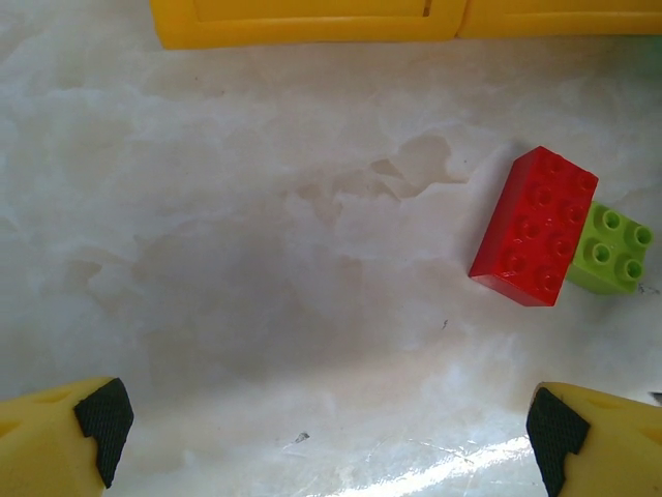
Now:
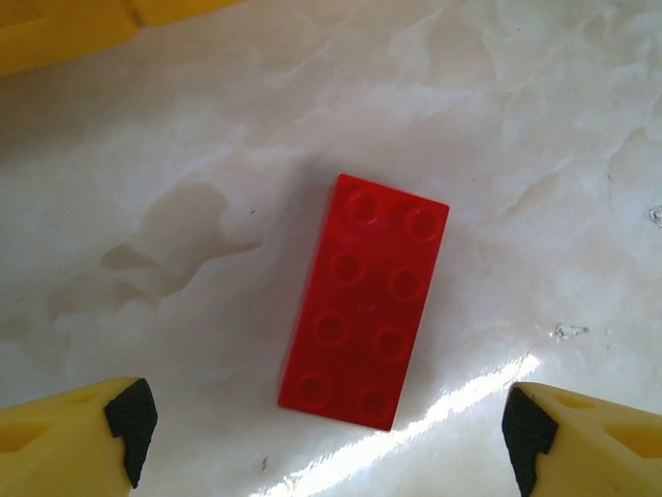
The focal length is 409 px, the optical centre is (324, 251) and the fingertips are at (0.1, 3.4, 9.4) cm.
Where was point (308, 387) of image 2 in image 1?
[515, 261]
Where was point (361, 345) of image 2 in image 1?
[546, 243]
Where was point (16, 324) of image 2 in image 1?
[312, 189]
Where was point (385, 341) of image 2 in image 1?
[560, 244]
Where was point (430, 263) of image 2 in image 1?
[588, 207]
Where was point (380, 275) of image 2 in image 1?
[562, 206]
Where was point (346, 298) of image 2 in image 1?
[541, 213]
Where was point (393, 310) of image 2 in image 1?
[567, 227]
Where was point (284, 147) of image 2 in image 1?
[488, 130]
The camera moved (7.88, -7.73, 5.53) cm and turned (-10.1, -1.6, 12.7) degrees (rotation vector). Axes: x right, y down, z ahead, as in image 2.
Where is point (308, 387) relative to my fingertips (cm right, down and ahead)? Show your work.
Same point in image 1: (515, 261)
Lens distortion: small
Without the rotation = (515, 261) rotated by (10.1, 1.6, -12.7) degrees = (522, 143)
Parallax in y = 143 - 387 = -244 px
Pixels from centre = 143 - 251 = -108 px
Depth = (focal length * move down - pixels from centre * move ahead) / parallax = (409 * (-7.73) - (-108) * 5.53) / (-244) = (-3161.57 - (-597.24)) / (-244) = -2564.33 / (-244) = 10.5 cm
Right of the camera = (x - centre x) * depth / focal length = (308 - 324) * 10.5 / 409 = -0.4 cm
Down from the camera = (y - centre y) * depth / focal length = (387 - 251) * 10.5 / 409 = 3.5 cm
From the fingertips = (right, down, depth) - fingertips = (-0.4, 3.5, 10.5) - (0.1, 3.4, 9.4) = (-0.5, 0.1, 1.1) cm
If I closed now, would that point be between the fingertips? maybe
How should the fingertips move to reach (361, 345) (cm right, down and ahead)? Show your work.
Same point in image 1: (546, 243)
Lens distortion: small
Without the rotation = (546, 243) rotated by (10.1, 1.6, -12.7) degrees = (552, 117)
Parallax in y = 117 - 345 = -228 px
Pixels from centre = 117 - 251 = -134 px
Depth = (focal length * move down - pixels from centre * move ahead) / parallax = (409 * (-7.73) - (-134) * 5.53) / (-228) = (-3161.57 - (-741.02)) / (-228) = -2420.55 / (-228) = 10.6 cm
Right of the camera = (x - centre x) * depth / focal length = (361 - 324) * 10.6 / 409 = 1.0 cm
Down from the camera = (y - centre y) * depth / focal length = (345 - 251) * 10.6 / 409 = 2.4 cm
From the fingertips = (right, down, depth) - fingertips = (1.0, 2.4, 10.6) - (0.1, 3.4, 9.4) = (0.9, -1.0, 1.2) cm
If I closed now, would that point be between the fingertips? no
